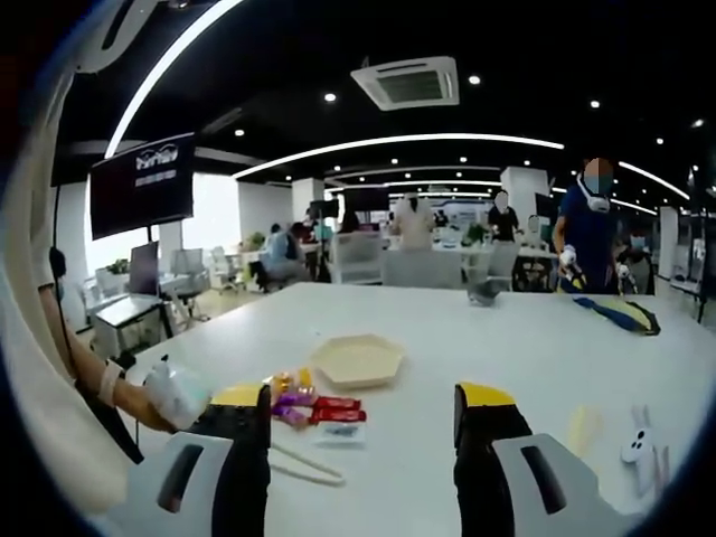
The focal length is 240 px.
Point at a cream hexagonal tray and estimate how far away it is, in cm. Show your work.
Location: (366, 360)
Edge pixels: (313, 365), (402, 358)
Apparent size = √((402 - 313)² + (365 - 358)²) = 89 px
True size ≈ 20.2 cm
Distance = focal length · true size / apparent size = 240 · 20.2 / 89 = 54.5 cm
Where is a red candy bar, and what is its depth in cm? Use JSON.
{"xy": [344, 403], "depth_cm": 38.1}
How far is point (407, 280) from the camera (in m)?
1.326
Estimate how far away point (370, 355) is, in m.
0.559
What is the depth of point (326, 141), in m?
4.101
